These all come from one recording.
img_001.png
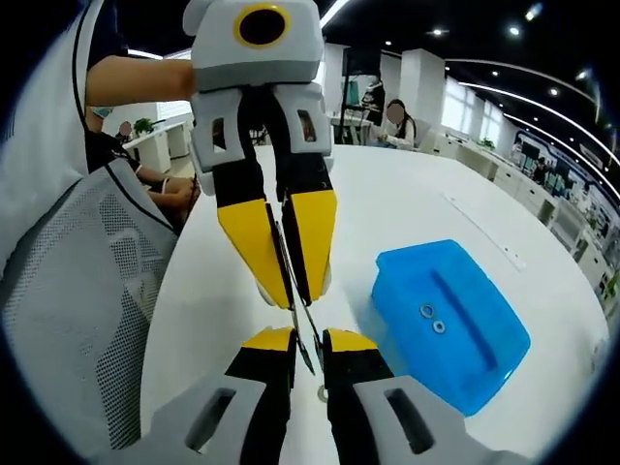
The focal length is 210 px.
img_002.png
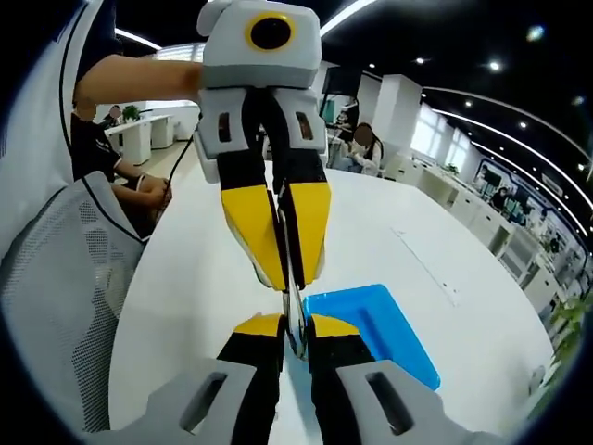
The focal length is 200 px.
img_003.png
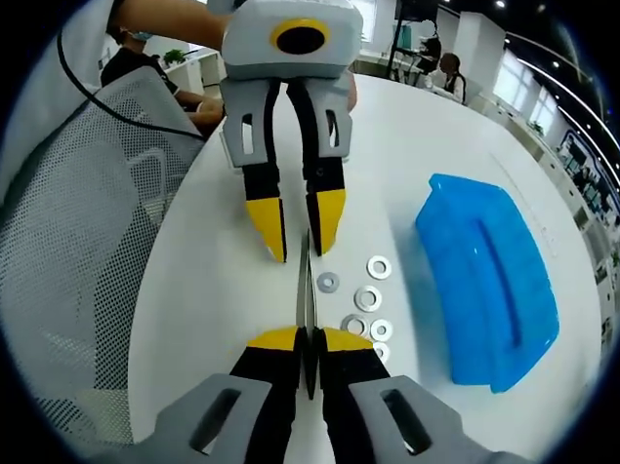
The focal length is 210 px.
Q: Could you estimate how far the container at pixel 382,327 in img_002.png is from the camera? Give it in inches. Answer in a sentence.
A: The container at pixel 382,327 in img_002.png sits 8.8 inches from the camera.
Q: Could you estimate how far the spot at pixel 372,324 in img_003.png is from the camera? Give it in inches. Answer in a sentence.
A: The distance between the lens and the spot at pixel 372,324 in img_003.png is 4.9 inches.
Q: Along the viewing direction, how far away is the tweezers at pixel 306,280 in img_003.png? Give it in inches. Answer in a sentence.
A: In camera coordinates, the tweezers at pixel 306,280 in img_003.png has a depth of 5.6 inches.
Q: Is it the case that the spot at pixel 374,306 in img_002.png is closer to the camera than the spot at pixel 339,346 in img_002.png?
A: no
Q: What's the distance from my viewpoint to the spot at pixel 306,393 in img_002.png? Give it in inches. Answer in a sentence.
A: The spot at pixel 306,393 in img_002.png has a depth from the camera of 6.0 inches.
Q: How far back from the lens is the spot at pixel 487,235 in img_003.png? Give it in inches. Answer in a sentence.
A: The picture puts the spot at pixel 487,235 in img_003.png at a depth of 6.7 inches.
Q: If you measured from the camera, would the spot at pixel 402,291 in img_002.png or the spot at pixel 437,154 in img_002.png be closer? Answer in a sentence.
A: Measured from the camera, the closer of the spot at pixel 402,291 in img_002.png and the spot at pixel 437,154 in img_002.png is the spot at pixel 402,291 in img_002.png.
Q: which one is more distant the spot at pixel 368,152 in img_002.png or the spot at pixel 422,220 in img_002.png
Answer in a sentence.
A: Between the spot at pixel 368,152 in img_002.png and the spot at pixel 422,220 in img_002.png, the greater distance from the camera belongs to the spot at pixel 368,152 in img_002.png.
